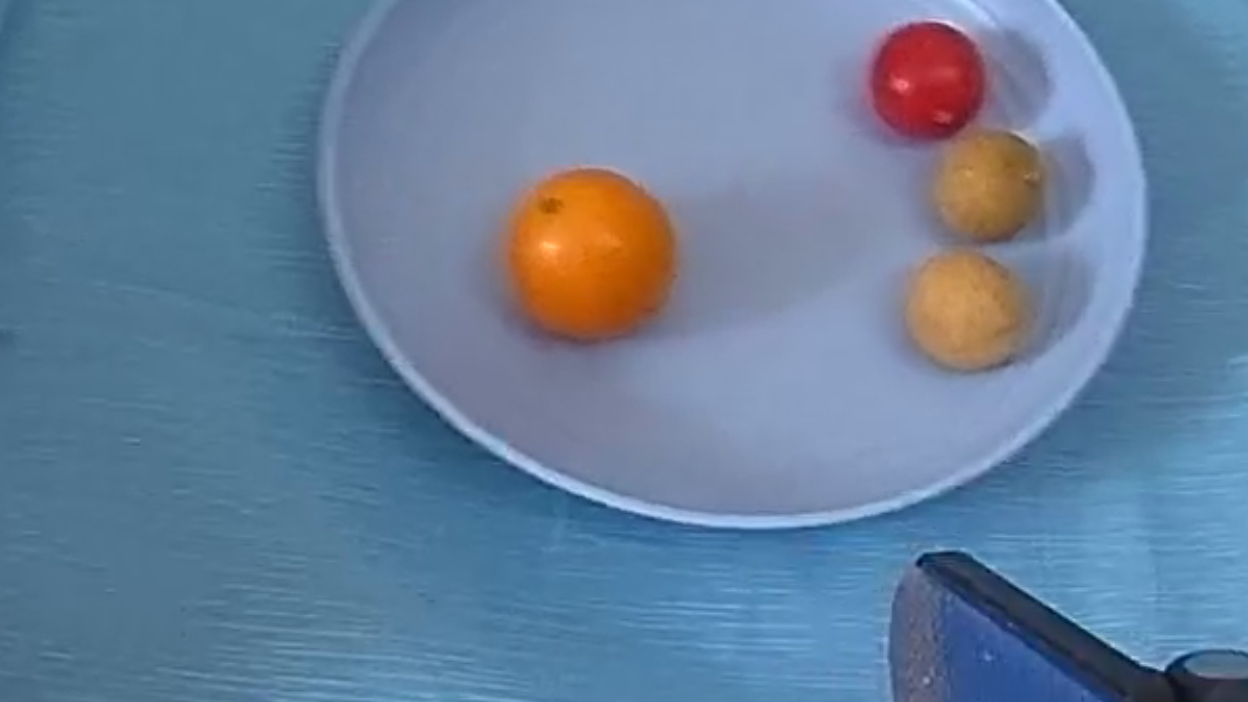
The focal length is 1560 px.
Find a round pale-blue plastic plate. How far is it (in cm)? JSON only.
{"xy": [676, 26], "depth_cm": 39.1}
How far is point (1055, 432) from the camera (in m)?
0.321
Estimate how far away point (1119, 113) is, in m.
0.340
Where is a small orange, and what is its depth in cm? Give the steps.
Location: (596, 251)
Edge pixels: (591, 169), (591, 340)
Size in pixels = 340 − 169 = 171 px
True size ≈ 3.7 cm
Distance from the camera = focal length × true size / size in pixels = 1560 × 3.7 / 171 = 33.8 cm
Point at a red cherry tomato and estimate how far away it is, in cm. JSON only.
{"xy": [932, 71], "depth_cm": 35.5}
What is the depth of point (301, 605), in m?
0.314
